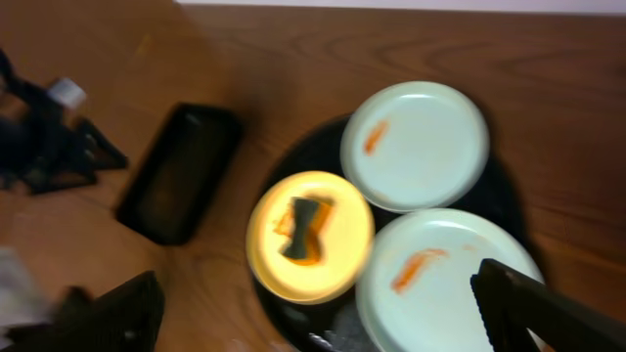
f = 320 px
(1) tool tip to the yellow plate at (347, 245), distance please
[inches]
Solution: 13.6
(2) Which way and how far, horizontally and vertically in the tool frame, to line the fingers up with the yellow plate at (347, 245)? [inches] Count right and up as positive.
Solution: 1.9, -7.7
